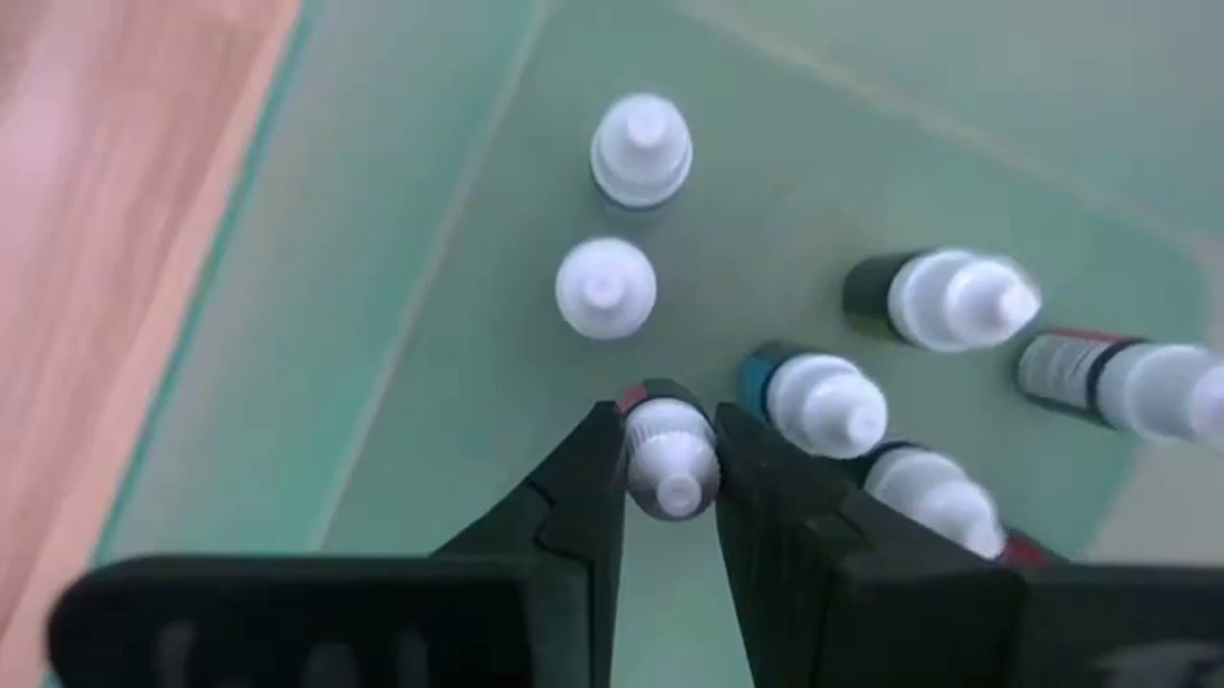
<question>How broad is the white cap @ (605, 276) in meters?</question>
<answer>0.018 m</answer>
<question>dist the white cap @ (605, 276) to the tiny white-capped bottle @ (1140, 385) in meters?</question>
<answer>0.099 m</answer>
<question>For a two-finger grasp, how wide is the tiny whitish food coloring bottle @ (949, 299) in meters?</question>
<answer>0.019 m</answer>
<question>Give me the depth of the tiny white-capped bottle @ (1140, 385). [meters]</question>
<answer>0.111 m</answer>
